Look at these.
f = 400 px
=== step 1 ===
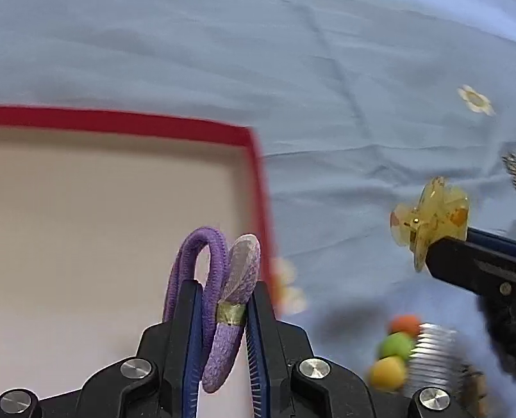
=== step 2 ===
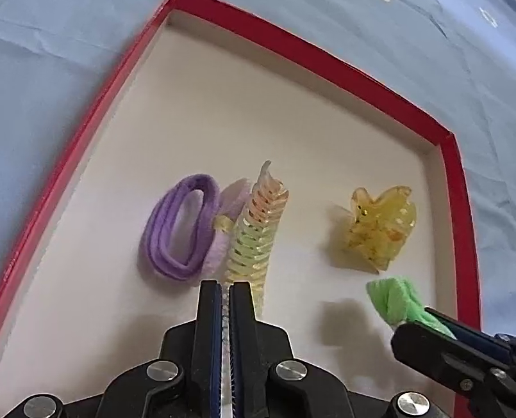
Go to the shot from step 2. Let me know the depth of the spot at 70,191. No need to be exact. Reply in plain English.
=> Its depth is about 0.15 meters.
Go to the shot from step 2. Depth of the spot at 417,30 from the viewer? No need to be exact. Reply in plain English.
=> Approximately 0.36 meters.
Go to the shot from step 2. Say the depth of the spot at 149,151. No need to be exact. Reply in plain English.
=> I'd estimate 0.17 meters.
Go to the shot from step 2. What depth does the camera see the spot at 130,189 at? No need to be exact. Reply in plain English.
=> It's 0.16 meters away.
